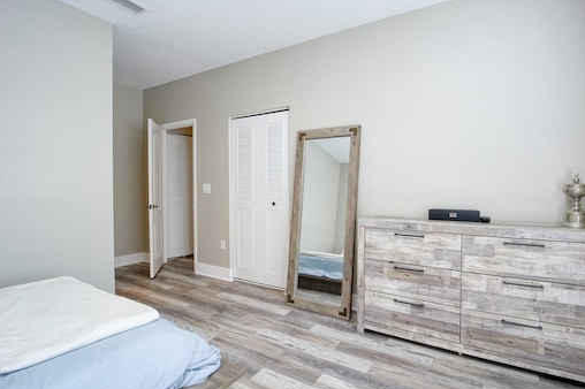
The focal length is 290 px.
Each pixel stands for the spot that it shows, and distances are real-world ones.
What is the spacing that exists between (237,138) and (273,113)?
61cm

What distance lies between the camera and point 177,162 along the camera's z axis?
4984 millimetres

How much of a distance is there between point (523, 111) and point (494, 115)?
18 centimetres

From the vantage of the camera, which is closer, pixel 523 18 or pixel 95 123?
pixel 523 18

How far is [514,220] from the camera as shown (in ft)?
7.06

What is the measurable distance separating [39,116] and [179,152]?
2567 mm

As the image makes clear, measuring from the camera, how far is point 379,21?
2.70 metres

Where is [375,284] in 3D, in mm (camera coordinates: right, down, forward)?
(682, 730, 2366)

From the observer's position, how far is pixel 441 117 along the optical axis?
7.95ft

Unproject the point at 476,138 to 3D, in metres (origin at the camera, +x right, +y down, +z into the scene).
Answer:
(1.48, -0.45, 2.29)

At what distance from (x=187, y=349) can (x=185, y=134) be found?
426 cm

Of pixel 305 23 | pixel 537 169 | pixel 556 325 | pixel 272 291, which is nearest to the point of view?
pixel 556 325

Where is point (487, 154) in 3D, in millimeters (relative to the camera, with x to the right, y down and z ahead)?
(1540, -313, 2246)

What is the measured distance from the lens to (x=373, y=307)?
2.37 metres

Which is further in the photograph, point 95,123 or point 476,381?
point 95,123

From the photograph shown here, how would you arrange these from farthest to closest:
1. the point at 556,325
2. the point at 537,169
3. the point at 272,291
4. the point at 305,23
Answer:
the point at 272,291
the point at 305,23
the point at 537,169
the point at 556,325

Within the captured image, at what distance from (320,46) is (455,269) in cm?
247

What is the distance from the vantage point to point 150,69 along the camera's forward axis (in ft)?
13.0

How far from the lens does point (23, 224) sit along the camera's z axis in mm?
2393

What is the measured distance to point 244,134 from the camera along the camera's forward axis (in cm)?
369

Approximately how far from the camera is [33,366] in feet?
3.85

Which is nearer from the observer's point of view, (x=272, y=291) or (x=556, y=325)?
(x=556, y=325)

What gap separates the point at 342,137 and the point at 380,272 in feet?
4.43
